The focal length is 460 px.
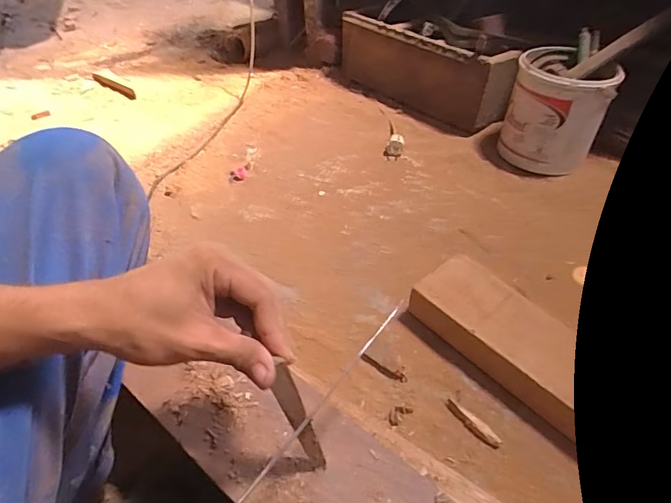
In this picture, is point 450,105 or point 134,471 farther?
point 450,105

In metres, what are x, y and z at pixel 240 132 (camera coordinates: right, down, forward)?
(-0.233, -0.293, 1.132)

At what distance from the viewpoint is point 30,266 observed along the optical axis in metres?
0.31

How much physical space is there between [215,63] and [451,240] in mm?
1087

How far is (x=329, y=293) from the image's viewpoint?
2.488 feet

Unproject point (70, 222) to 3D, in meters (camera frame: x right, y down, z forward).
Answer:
(-0.187, -0.020, 0.324)

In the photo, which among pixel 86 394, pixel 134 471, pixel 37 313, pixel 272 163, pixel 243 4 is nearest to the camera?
pixel 37 313

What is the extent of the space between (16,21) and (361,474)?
2.46 meters

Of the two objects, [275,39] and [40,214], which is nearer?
[40,214]

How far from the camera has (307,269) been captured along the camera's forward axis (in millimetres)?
791

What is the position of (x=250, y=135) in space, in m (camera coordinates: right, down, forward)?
(-0.207, -0.280, 1.114)

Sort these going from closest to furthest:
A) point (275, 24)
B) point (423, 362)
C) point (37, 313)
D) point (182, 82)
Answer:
1. point (37, 313)
2. point (423, 362)
3. point (182, 82)
4. point (275, 24)

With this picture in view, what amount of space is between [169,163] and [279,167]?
0.886 ft

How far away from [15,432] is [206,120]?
102.6 centimetres

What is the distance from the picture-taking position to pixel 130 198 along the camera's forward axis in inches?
14.98

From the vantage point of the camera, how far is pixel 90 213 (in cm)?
33.5

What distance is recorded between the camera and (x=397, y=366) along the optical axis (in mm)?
637

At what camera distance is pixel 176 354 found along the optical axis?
27.3cm

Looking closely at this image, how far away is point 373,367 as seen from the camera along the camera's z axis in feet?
2.14

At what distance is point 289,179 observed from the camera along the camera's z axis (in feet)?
3.24

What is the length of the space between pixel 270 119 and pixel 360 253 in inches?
20.60

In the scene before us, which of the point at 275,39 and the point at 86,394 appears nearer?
the point at 86,394

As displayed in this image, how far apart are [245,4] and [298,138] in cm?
125.2
